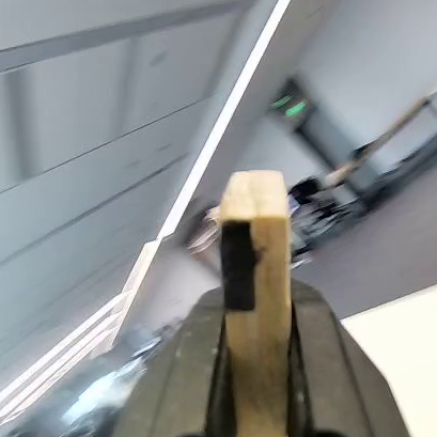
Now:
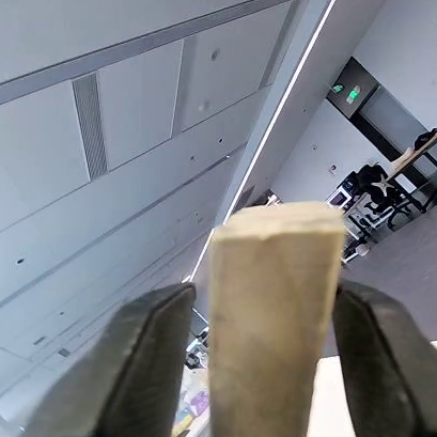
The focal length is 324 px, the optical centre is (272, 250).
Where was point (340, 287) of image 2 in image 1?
on the gripper
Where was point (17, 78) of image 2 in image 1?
out of view
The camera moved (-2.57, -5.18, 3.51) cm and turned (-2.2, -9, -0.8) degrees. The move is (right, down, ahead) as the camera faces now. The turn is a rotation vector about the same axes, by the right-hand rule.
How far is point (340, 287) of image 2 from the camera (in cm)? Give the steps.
Same point in image 1: it moves with the camera, so can't triangulate
Estimated depth ≈ 8.7 cm
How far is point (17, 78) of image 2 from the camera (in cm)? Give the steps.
Same point in image 1: out of view, so can't triangulate
Estimated depth ≈ 146.1 cm
